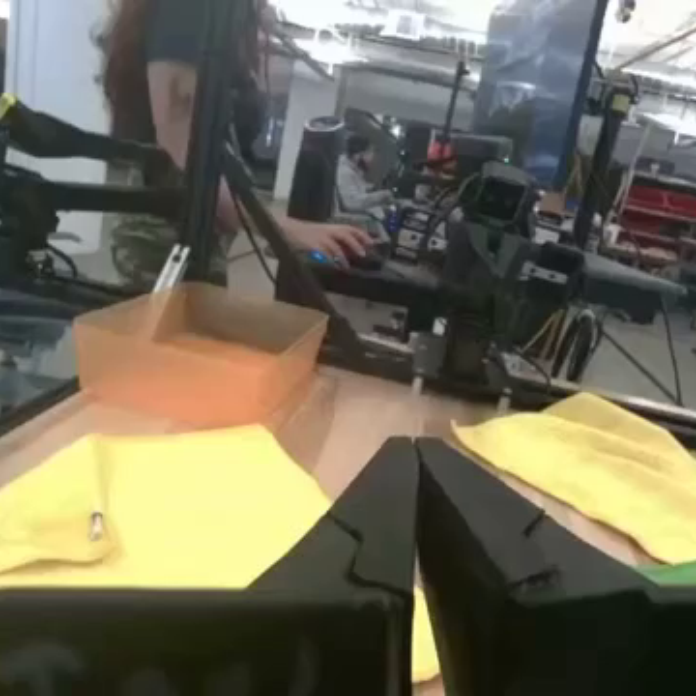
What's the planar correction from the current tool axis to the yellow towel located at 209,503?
11.1 cm to the left; 19.7 cm down
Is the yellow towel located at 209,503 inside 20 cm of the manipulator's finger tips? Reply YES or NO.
NO
